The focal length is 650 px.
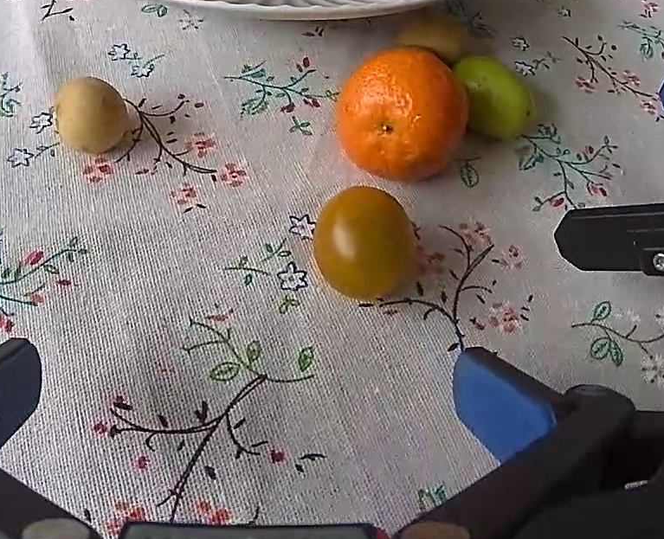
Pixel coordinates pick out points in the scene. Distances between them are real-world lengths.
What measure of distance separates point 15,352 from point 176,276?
65 mm

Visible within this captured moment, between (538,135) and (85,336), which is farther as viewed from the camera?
(538,135)

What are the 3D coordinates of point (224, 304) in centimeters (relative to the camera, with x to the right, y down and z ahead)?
(-3.0, 1.0, 17.8)

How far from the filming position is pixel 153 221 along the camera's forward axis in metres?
0.188

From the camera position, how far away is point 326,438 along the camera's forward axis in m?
0.160

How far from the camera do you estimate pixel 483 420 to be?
0.125 m

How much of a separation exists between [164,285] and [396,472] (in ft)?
0.269

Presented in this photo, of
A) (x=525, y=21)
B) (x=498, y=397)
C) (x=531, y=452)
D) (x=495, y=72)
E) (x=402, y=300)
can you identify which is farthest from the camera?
(x=525, y=21)

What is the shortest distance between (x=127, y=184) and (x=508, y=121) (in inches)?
5.12

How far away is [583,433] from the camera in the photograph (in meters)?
0.086

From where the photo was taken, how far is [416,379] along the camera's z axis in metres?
0.172

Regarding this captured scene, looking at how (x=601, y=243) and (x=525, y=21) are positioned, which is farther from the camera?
(x=525, y=21)

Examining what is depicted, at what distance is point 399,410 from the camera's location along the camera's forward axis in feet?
0.545

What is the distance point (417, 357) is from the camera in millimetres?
175

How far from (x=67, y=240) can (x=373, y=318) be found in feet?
0.304

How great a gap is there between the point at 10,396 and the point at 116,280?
0.064 metres

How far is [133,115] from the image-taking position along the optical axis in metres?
0.217

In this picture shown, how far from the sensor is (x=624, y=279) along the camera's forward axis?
19.8 cm

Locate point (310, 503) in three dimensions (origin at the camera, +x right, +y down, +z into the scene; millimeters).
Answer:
(-4, 57, 149)

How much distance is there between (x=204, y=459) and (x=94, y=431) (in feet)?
0.095

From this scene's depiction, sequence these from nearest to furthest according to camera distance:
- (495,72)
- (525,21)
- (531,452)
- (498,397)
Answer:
(531,452) < (498,397) < (495,72) < (525,21)

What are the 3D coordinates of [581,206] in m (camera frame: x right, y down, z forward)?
(0.087, -0.020, 0.213)

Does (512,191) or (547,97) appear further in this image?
(547,97)
